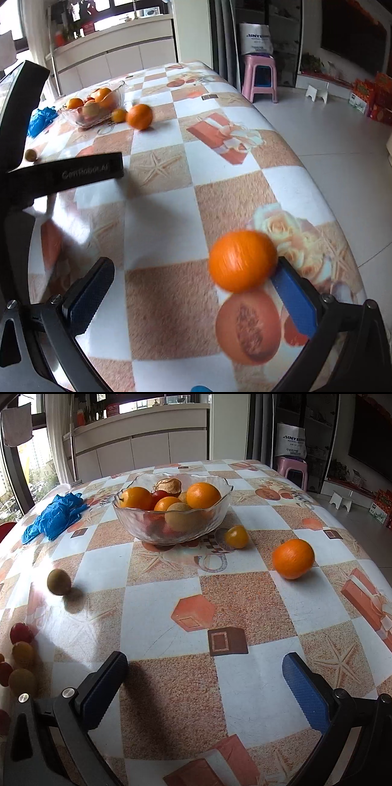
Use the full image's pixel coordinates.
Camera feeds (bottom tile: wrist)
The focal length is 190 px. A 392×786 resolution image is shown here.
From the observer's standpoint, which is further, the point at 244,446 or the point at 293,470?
the point at 293,470

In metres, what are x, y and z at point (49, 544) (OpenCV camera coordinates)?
(-0.228, -0.074, 0.218)

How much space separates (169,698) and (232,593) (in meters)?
0.090

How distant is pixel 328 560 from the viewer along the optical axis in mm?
165

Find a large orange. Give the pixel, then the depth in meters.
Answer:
[293, 558], 0.129 meters

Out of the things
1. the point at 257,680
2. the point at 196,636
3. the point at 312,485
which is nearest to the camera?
the point at 257,680

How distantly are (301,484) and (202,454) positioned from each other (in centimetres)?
88.9

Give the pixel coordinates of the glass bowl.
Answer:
(218, 515)

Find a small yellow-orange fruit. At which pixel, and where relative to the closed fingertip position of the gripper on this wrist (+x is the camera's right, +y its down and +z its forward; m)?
(236, 536), offset (0.033, -0.093, 0.041)

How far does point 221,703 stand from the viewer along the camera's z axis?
9.4 cm

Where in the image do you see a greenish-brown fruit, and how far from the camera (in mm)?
(59, 582), 137 mm

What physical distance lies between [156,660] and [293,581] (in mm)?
132

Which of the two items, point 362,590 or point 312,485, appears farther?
point 312,485

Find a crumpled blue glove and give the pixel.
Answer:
[52, 518]

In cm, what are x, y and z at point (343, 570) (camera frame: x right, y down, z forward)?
(15.7, -2.3, 15.4)

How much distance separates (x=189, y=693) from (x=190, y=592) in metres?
0.077

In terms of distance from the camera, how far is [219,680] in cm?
10.4

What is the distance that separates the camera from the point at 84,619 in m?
0.135

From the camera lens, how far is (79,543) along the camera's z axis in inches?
8.10

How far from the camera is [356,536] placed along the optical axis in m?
1.204

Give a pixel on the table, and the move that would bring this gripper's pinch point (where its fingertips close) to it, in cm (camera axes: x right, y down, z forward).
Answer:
(308, 602), offset (8.9, -3.2, 0.8)

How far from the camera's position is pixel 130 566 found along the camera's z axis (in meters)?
0.171

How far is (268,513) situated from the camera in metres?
0.228
